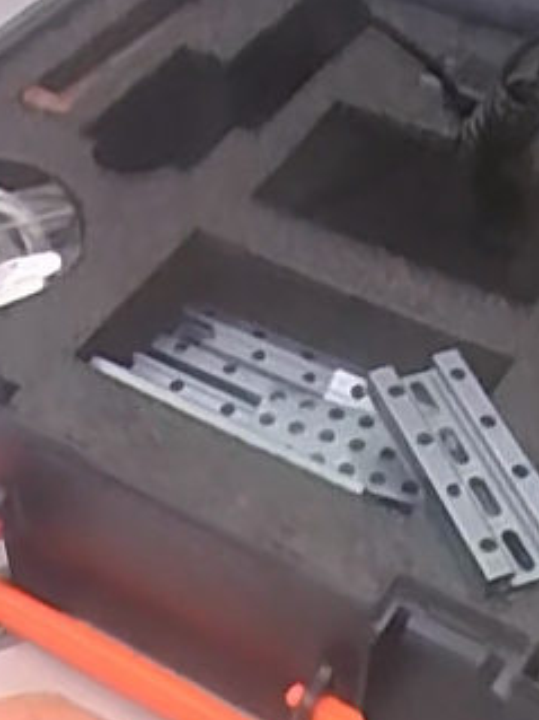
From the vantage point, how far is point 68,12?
44.2 cm

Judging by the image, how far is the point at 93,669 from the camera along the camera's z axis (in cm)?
33.4

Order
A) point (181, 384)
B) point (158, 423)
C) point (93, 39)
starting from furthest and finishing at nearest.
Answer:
point (93, 39) → point (181, 384) → point (158, 423)

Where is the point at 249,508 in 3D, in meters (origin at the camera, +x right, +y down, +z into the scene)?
(-0.005, 0.033, 0.299)

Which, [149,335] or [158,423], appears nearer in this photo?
[158,423]

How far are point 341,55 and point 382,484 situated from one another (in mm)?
162

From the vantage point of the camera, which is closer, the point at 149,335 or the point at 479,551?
the point at 479,551

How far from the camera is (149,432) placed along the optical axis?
1.028 ft

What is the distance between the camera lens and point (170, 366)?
355mm

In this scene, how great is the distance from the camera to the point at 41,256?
38.8cm

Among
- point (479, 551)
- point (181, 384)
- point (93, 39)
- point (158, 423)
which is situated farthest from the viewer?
point (93, 39)

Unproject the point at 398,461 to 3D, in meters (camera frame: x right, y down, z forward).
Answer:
(0.032, 0.025, 0.331)

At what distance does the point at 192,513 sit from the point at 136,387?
0.048 meters

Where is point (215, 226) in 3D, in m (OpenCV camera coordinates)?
(-0.015, -0.036, 0.367)

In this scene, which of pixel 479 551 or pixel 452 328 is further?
pixel 452 328

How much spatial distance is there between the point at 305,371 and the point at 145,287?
1.91 inches

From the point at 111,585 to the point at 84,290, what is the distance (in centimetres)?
7.7

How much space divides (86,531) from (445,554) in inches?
3.53

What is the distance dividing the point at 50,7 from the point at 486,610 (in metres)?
0.260

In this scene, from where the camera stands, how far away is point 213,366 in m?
0.363

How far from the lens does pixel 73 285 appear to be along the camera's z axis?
35.1cm

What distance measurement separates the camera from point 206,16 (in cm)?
44.5

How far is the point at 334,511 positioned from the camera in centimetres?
30.2
